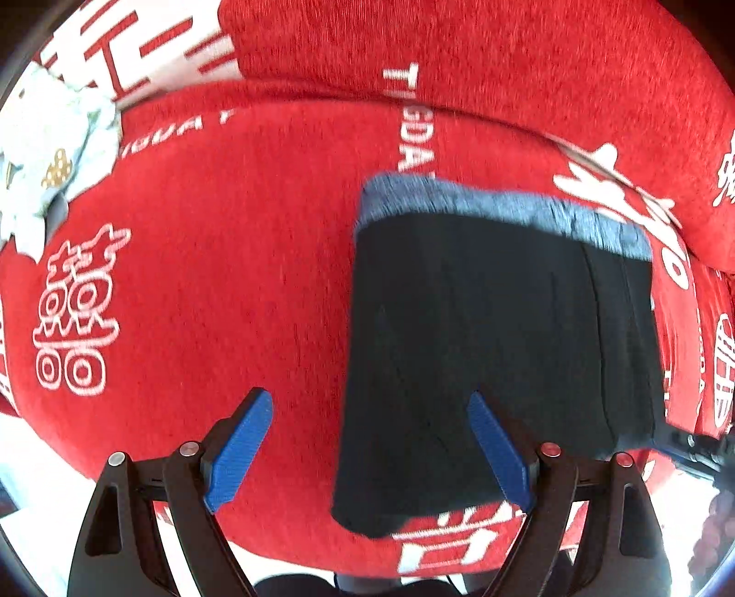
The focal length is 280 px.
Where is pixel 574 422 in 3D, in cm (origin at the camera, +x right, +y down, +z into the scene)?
(12.2, 6.6, 12.7)

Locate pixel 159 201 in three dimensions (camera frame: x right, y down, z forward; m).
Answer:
(-0.207, -0.109, 0.206)

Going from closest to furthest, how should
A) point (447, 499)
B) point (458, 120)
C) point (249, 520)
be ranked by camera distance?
1. point (447, 499)
2. point (249, 520)
3. point (458, 120)

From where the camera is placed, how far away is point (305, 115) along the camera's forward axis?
23.0 centimetres

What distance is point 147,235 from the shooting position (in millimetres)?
201

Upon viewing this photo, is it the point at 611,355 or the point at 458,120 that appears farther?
the point at 458,120

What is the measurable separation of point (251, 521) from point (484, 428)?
20.9 cm

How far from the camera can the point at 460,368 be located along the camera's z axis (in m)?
0.129

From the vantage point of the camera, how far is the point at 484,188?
226 mm

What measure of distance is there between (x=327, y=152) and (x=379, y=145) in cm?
4.8

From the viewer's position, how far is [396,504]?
117 mm

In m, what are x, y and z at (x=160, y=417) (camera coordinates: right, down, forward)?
(-0.177, 0.090, 0.179)

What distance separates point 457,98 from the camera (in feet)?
0.698

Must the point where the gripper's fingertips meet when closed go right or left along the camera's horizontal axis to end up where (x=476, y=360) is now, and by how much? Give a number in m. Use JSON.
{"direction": "right", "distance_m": 0.052}

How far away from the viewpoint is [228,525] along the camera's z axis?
0.168 metres

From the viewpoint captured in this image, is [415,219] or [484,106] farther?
[484,106]

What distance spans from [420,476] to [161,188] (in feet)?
1.062

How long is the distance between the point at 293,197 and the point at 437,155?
13.6 cm

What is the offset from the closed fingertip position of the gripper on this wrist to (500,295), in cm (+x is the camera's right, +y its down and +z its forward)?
(6.9, -4.3, 0.6)

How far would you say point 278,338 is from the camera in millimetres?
196

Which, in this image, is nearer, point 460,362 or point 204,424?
point 460,362

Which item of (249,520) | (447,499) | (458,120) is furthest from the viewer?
(458,120)

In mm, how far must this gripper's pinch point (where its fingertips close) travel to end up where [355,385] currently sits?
7

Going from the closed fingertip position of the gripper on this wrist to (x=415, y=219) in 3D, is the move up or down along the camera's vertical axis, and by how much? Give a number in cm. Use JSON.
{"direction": "up", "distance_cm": 8.3}

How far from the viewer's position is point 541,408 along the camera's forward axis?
129mm

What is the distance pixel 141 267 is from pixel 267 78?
23.4cm

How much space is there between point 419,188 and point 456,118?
0.601ft
